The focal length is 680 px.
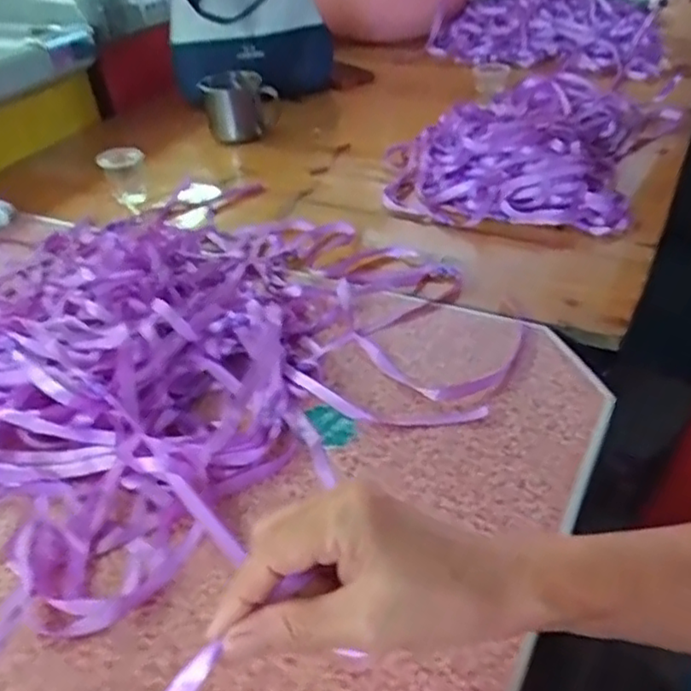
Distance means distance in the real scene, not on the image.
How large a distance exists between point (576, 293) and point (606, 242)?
0.11 metres

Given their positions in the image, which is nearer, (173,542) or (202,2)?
(173,542)

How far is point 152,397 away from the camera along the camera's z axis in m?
0.52

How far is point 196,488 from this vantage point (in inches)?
17.25

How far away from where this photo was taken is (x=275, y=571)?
0.30 m

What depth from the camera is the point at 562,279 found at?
0.62 m

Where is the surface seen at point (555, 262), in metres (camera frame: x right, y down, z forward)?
(0.198, -0.078, 0.644)

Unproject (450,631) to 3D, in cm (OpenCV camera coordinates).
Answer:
(4.4, 12.0, 28.7)

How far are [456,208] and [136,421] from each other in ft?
1.40

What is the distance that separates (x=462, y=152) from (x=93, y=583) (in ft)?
1.97

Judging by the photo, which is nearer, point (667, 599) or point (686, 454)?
point (667, 599)

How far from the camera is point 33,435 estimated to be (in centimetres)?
49.4

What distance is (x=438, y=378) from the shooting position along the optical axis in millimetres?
531

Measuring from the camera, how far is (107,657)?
1.229 feet

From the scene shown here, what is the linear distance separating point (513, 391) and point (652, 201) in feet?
1.37

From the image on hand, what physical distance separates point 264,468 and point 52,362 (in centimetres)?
18.2

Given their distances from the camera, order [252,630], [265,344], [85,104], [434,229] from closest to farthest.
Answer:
[252,630] → [265,344] → [434,229] → [85,104]

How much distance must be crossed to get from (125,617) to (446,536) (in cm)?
20.5

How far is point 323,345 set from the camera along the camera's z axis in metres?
0.57

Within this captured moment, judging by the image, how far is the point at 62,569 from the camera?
16.15 inches

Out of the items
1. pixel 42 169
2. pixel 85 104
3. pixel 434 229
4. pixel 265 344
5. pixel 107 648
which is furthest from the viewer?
pixel 85 104

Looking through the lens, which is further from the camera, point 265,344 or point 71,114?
point 71,114

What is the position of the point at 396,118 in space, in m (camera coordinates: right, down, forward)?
(0.078, -0.351, 1.055)
